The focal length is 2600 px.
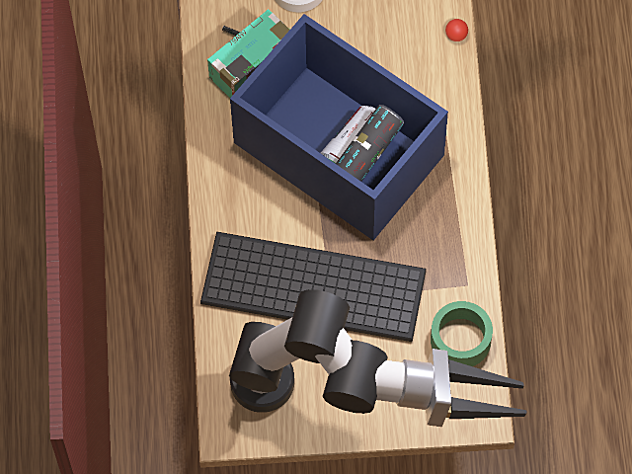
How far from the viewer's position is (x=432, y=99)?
4.477 m

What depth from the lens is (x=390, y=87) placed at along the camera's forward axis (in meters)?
4.325

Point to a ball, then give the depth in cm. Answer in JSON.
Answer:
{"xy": [456, 30], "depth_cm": 448.7}

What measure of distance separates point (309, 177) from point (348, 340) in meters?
0.461

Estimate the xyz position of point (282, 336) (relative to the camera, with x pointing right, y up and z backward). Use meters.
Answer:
(-0.051, -0.153, -4.014)

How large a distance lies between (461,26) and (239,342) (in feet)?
2.393

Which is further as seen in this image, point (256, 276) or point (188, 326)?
point (188, 326)

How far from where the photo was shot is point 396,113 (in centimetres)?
439.4

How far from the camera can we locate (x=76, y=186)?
182.48 inches

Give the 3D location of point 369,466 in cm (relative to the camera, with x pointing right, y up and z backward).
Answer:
(10.6, -45.2, -511.3)

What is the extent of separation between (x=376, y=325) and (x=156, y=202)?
115.4cm

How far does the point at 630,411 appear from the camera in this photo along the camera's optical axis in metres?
5.154

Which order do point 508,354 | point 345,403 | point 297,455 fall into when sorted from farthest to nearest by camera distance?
point 508,354
point 297,455
point 345,403

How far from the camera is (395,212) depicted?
14.385ft

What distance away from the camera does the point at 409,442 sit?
423.0 cm

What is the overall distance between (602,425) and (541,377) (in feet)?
0.507

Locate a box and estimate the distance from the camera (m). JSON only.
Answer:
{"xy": [245, 52], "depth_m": 4.435}

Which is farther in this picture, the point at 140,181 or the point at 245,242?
the point at 140,181

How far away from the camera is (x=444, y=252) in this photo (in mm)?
4363
